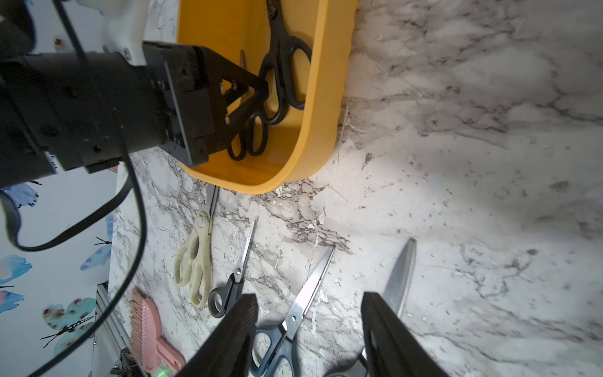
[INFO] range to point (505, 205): 0.124 metres
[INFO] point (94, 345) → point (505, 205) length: 0.877 metres
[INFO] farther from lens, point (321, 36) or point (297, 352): point (297, 352)
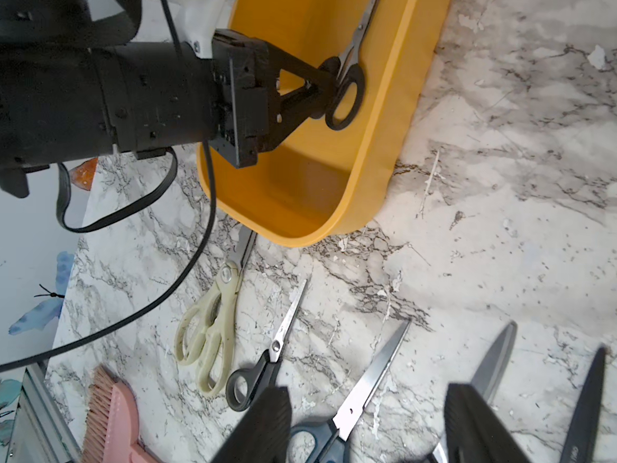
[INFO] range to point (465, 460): 0.067 metres
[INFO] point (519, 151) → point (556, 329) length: 0.101 metres
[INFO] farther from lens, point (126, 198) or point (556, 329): point (126, 198)
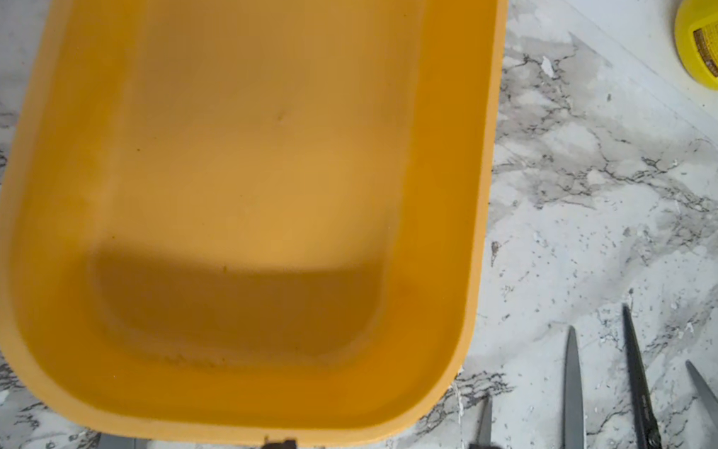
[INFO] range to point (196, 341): 0.220 metres
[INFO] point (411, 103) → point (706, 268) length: 0.256 metres
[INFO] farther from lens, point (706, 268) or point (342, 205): point (706, 268)
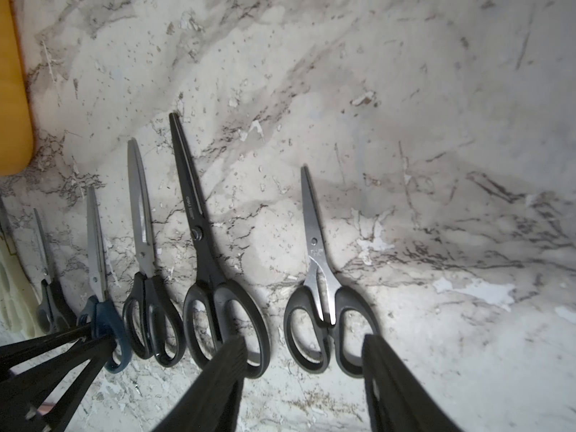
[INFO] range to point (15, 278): 0.286 metres
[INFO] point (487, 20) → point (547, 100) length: 0.037 metres
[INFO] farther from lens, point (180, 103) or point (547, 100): point (180, 103)
